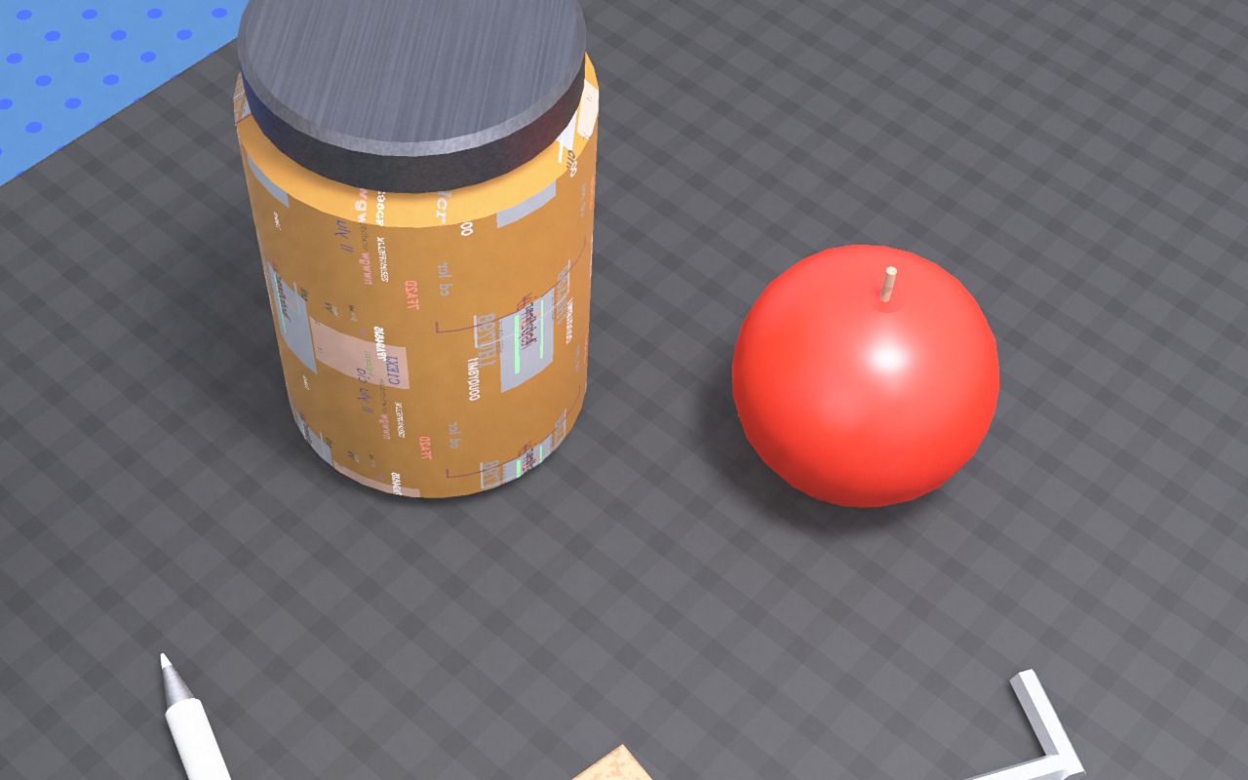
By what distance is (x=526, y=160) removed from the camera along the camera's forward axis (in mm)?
360

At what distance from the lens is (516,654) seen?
0.421 meters

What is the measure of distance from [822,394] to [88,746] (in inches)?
7.71

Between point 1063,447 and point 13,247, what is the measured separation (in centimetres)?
31.0

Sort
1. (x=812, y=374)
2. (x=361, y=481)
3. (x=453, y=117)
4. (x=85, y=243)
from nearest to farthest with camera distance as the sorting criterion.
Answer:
1. (x=453, y=117)
2. (x=812, y=374)
3. (x=361, y=481)
4. (x=85, y=243)

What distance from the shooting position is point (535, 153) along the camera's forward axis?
361 millimetres

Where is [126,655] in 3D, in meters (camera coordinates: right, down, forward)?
(-0.124, 0.066, 0.417)

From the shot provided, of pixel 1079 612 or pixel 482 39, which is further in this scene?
pixel 1079 612

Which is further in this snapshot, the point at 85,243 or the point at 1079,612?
the point at 85,243

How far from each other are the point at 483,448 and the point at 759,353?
2.92 inches

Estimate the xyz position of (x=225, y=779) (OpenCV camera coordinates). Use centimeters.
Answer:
(-9.3, 9.1, 39.0)

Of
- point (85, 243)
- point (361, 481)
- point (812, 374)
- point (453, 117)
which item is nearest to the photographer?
point (453, 117)

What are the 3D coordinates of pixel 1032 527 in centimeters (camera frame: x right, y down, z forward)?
(11.0, 3.7, 45.1)

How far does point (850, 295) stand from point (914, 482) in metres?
0.050

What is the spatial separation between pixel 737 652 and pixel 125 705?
5.96 inches

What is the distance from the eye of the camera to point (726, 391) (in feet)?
1.556

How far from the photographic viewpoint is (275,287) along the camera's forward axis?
15.84 inches

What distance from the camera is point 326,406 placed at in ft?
1.386

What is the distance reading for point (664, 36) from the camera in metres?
0.563

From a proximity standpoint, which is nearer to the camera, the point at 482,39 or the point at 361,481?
the point at 482,39

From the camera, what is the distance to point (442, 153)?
1.135ft

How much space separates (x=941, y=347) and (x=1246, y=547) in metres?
0.111

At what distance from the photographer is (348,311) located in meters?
0.384
